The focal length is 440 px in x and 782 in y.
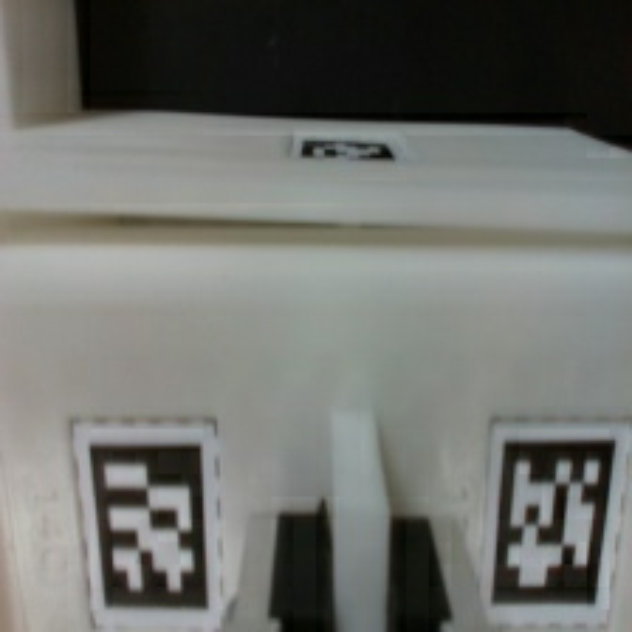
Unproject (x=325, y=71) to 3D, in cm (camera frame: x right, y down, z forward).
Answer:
(0.1, -3.7, 12.1)

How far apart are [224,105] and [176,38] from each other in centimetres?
1.6

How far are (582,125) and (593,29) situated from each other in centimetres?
1.4

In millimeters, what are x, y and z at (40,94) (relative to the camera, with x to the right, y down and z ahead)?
(-67, -29, 108)

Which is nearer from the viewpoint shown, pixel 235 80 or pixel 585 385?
pixel 585 385

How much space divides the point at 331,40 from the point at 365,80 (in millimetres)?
11

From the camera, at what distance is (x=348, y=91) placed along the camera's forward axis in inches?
4.81

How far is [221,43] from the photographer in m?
0.12

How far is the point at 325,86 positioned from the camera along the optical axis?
4.80 inches

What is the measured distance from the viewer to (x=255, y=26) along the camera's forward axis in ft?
0.39

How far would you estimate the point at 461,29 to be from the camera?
0.392 ft

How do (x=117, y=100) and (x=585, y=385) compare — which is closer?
(x=585, y=385)

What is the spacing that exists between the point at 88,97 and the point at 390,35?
83 millimetres

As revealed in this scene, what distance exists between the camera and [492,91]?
0.402ft

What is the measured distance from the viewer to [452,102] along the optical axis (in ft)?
0.40

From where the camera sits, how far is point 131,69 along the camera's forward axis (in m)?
0.12

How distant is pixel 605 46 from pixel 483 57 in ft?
0.11

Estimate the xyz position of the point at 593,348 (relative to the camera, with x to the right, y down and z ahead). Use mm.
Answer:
(51, 4, 83)

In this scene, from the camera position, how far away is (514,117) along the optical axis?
12.4cm

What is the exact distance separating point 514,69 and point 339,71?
4.7 cm
